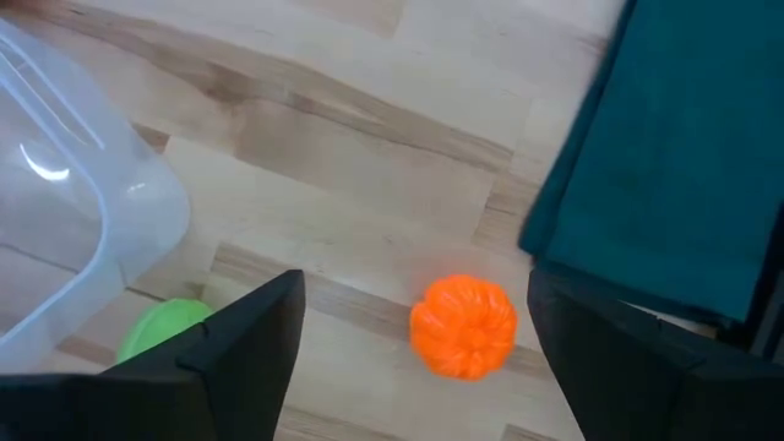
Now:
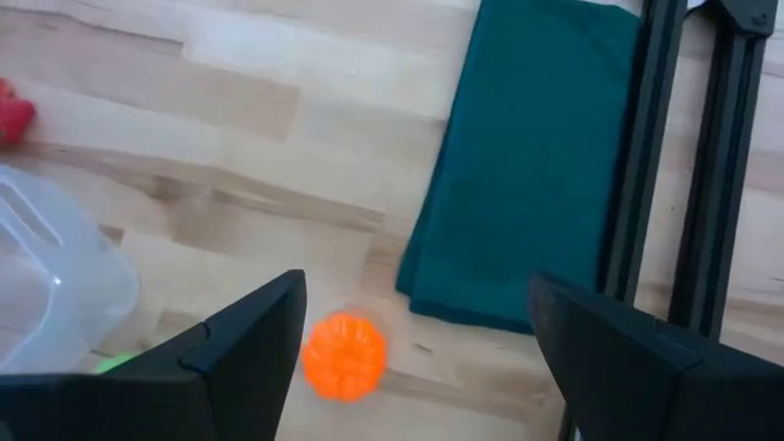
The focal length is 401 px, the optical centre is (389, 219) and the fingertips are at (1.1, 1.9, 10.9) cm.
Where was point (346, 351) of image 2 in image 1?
[478, 324]
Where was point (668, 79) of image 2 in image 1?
out of view
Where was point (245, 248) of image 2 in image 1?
[331, 175]
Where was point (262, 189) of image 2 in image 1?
[359, 100]
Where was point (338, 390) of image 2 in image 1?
[463, 367]
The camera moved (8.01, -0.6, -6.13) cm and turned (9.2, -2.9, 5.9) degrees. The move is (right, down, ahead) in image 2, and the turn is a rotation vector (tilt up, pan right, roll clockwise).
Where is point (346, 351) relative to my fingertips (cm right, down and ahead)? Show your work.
Match in image 1: (478, 324)
Lens distortion: small
With the camera's turn undone = (478, 324) rotated by (-9.2, 2.9, -5.9) degrees = (520, 387)
Parallax in x = 520 - 346 = 174 px
Pixels from centre = 520 - 389 = 131 px
Depth = (focal length × move right - pixels from centre × move ahead) / parallax = (401 × 8.01 - 131 × (-6.13)) / 174 = (3212.01 - (-803.03)) / 174 = 4015.04 / 174 = 23.1 cm
Right of the camera = (x - centre x) × depth / focal length = (346 - 389) × 23.1 / 401 = -2.5 cm
Down from the camera = (y - centre y) × depth / focal length = (351 - 219) × 23.1 / 401 = 7.6 cm
From the fingertips = (right, down, depth) - fingertips = (-2.5, 7.6, 23.1) - (1.1, 1.9, 10.9) = (-3.6, 5.7, 12.2) cm
Between the fingers? no
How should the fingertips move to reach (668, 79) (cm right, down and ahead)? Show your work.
Match in image 1: out of view, so can't triangulate
Estimated depth ≈ 27.1 cm
Right of the camera ≈ 19.2 cm
Down from the camera ≈ -9.6 cm
From the fingertips = (right, down, depth) - fingertips = (19.2, -9.6, 27.1) - (1.1, 1.9, 10.9) = (18.1, -11.5, 16.2) cm
Between the fingers? no
